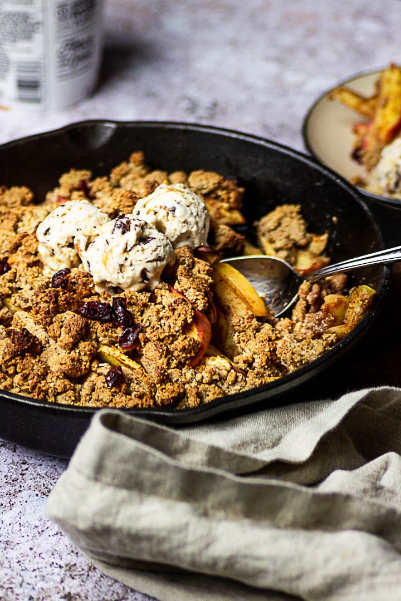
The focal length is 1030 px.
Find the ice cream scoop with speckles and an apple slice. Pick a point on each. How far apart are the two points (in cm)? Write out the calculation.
Ice cream scoop with speckles: at (126, 255), depth ≈ 54.8 cm
Apple slice: at (236, 291), depth ≈ 58.7 cm
Gap in the image plane ≈ 6.3 cm
Depth gap = 58.7 − 54.8 = 3.9 cm
Total distance = √(gap in the image plane² + depth gap²) = √(6.3² + 3.9²) = 7.4 cm
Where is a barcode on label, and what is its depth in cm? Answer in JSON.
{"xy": [29, 82], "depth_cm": 81.1}
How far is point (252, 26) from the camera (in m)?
0.999
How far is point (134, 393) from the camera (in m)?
0.523
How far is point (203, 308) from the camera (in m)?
0.550
